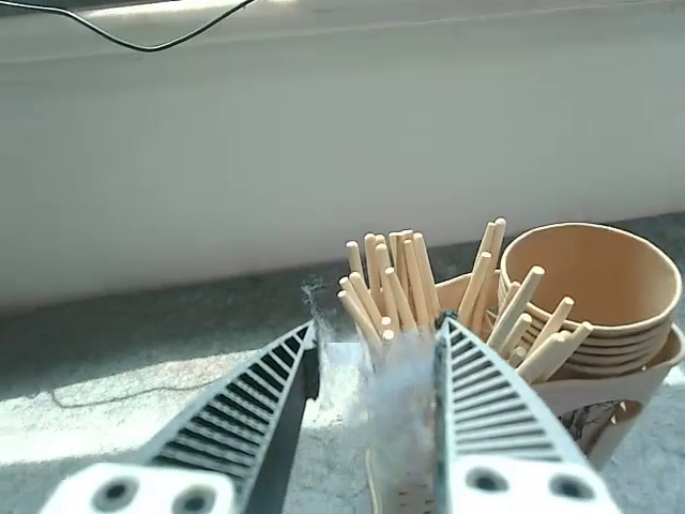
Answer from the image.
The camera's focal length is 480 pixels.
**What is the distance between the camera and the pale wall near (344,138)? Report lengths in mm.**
442 mm.

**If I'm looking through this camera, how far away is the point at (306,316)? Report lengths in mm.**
471 mm.

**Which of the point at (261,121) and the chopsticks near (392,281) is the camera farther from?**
The point at (261,121).

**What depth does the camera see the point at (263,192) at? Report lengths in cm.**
46.5 cm.

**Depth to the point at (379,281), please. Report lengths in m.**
0.240 m.

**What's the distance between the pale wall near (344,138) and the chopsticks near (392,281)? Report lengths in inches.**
9.6 in.

